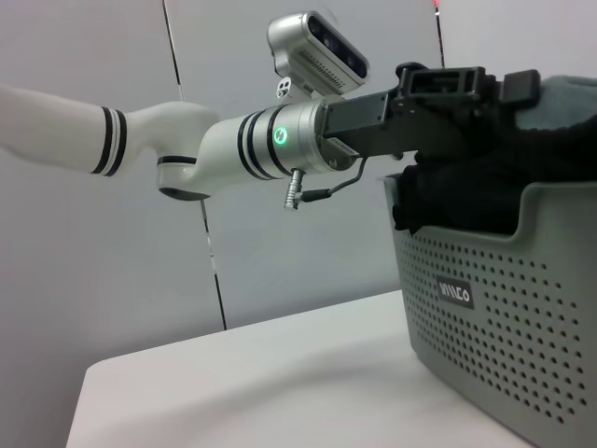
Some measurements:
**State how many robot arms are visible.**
One

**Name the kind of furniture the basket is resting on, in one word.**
Table

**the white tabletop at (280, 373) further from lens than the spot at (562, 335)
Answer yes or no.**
Yes.

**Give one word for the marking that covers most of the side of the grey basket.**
Holes

